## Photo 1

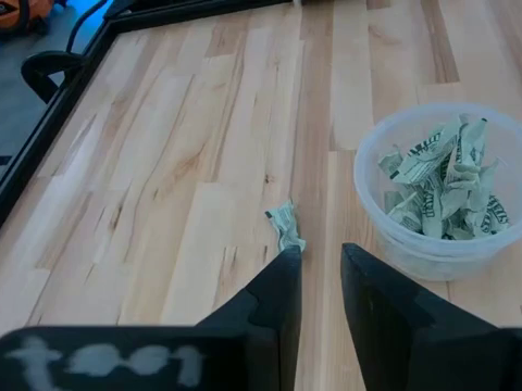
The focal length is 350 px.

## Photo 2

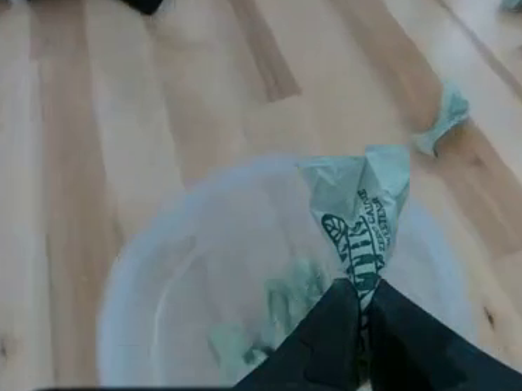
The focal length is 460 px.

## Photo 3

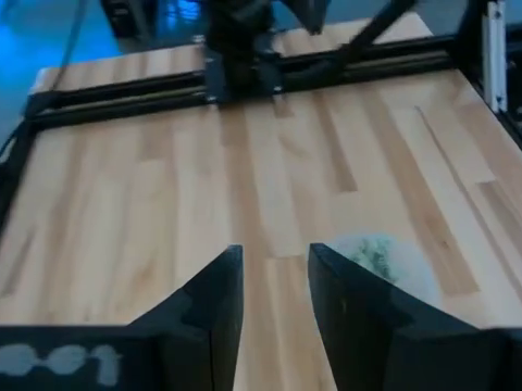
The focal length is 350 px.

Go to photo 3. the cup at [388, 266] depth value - 0.320 m
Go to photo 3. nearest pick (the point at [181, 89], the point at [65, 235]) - the point at [65, 235]
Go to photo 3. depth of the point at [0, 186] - 0.499 m
